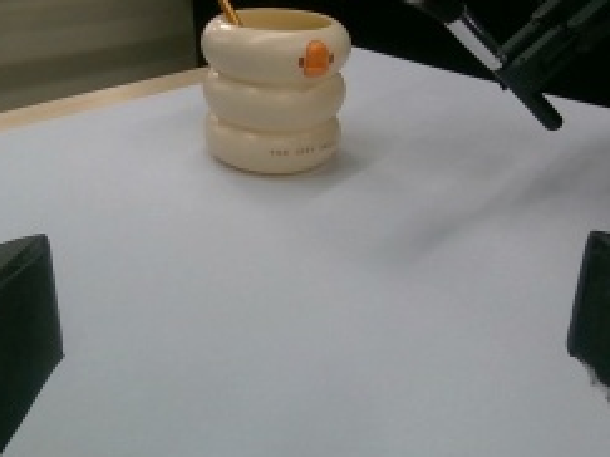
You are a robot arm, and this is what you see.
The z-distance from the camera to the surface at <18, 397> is 7.7 cm.
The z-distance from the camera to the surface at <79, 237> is 29.8 cm.
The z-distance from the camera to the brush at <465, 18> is 30.7 cm.
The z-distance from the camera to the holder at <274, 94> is 35.1 cm.
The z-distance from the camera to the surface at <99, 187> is 35.1 cm.
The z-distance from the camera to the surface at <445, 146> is 45.3 cm.
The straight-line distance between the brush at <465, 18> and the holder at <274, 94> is 12.1 cm.
